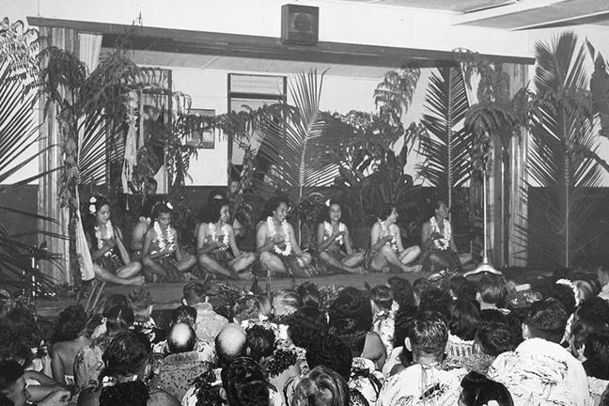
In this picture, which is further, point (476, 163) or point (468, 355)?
point (476, 163)

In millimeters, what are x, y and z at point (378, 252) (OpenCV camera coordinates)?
(843, 563, 9758)

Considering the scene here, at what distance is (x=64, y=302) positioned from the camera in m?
7.45

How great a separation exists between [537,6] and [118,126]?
4.66 m

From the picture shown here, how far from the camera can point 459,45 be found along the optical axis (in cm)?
1046

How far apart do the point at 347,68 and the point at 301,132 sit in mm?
2602

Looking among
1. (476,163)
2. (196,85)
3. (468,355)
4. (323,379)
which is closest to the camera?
(323,379)

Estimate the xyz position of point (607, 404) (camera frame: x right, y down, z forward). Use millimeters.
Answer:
(1053, 700, 2969)

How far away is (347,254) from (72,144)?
11.4 feet

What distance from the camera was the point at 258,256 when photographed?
9.17 metres

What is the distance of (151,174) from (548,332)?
5.91 m

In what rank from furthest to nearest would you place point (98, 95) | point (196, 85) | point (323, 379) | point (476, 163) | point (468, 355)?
point (196, 85)
point (476, 163)
point (98, 95)
point (468, 355)
point (323, 379)

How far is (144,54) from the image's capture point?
10789mm

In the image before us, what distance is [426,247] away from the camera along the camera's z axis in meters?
10.0

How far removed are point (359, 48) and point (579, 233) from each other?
331 centimetres

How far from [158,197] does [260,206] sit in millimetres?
1931

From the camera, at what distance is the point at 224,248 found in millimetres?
9055

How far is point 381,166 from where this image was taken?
10383mm

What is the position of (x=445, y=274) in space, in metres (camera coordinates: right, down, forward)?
(1.49, 0.76, 9.01)

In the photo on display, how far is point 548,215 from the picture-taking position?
9797mm

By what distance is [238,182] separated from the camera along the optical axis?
9.98 m

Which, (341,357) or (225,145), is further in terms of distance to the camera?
(225,145)

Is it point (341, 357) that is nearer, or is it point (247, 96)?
point (341, 357)
